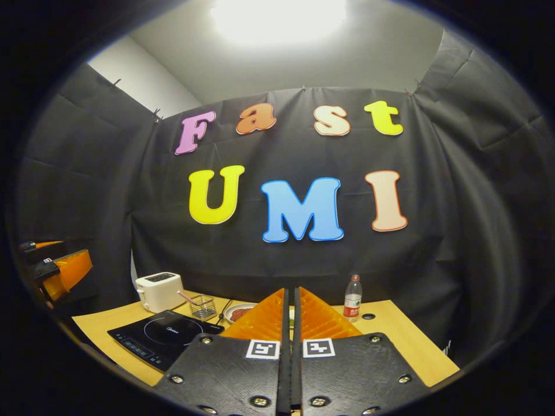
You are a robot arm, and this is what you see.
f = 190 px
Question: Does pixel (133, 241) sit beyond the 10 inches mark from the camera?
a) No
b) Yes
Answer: b

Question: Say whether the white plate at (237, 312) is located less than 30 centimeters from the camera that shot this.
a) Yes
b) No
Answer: b

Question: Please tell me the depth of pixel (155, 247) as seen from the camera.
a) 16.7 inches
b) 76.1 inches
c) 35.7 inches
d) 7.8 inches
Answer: c

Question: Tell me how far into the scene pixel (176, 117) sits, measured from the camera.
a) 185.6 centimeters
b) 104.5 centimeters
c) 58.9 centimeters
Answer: b

